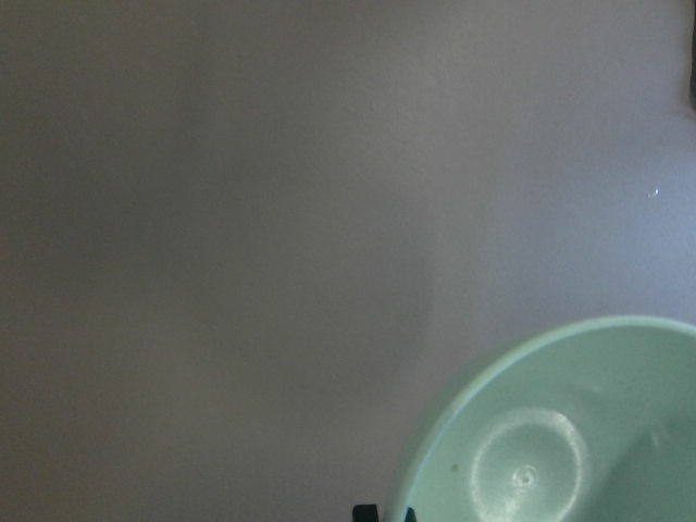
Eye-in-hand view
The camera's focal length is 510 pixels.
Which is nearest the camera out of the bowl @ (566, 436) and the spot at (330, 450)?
The bowl @ (566, 436) is closer.
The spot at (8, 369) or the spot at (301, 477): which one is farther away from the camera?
It's the spot at (301, 477).
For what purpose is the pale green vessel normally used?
Holding food or drink
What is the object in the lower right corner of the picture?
It is a pale green container that resembles a bowl or cup.
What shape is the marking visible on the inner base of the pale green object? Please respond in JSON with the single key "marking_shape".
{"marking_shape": "circle"}
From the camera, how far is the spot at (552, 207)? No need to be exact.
32 cm.
